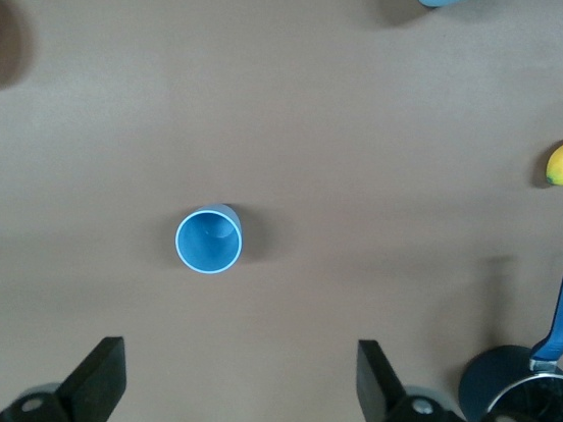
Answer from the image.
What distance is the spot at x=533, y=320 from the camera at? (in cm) Around 62.2 cm.
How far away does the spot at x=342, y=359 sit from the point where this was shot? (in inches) Maybe 24.6 in.
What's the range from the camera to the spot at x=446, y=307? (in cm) I'd say 61.2 cm.
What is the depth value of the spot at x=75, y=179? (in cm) 55.0 cm.
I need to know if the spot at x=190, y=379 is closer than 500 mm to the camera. nope
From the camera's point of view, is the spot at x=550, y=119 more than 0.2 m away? yep
